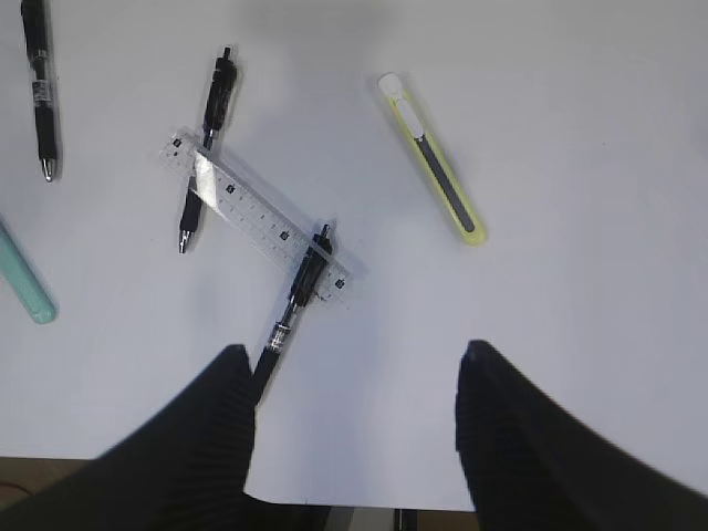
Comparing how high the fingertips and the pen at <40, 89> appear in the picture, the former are lower.
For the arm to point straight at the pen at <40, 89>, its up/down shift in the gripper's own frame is 1.2 centimetres up.
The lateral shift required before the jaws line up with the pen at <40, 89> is 21.8 centimetres left.
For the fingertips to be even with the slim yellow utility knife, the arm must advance 24.9 centimetres.
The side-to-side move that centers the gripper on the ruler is 8.1 centimetres left.
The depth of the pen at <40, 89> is 39.5 centimetres.
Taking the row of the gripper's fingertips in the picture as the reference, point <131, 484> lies below it.
